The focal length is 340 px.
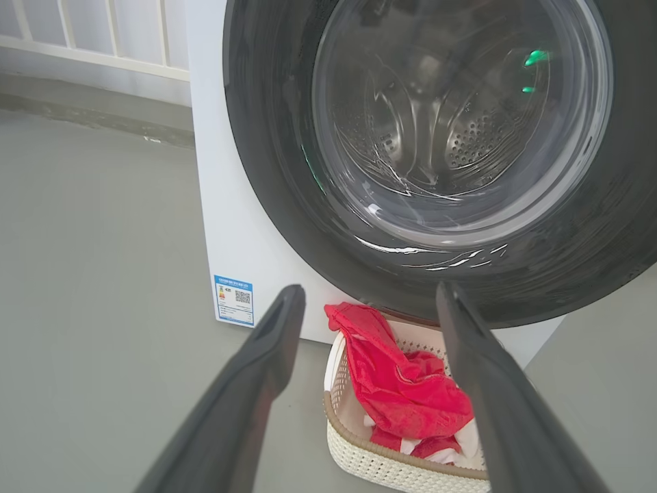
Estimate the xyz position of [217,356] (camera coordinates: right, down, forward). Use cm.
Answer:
(-18.4, 18.6, 59.6)

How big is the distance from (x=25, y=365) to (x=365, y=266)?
0.541 metres

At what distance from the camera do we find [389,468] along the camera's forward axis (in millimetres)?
386

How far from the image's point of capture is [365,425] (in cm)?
46.6

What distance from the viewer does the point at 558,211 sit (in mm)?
356

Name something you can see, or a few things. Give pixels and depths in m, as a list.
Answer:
- steel perforated drum (472, 136): 0.391 m

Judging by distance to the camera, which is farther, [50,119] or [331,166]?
[50,119]

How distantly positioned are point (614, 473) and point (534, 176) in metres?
0.506

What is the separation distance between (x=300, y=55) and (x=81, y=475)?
22.28 inches

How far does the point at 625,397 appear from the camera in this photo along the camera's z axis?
596 mm

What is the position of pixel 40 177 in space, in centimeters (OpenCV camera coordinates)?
(-77.5, -18.8, 97.3)

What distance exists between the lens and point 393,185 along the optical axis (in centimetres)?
44.4

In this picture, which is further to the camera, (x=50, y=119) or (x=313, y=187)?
(x=50, y=119)

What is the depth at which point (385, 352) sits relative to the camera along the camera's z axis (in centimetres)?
45.4

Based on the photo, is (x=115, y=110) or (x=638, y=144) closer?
(x=638, y=144)

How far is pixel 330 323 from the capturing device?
1.633 ft

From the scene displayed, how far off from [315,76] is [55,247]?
27.98 inches

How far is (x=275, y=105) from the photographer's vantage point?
375 millimetres
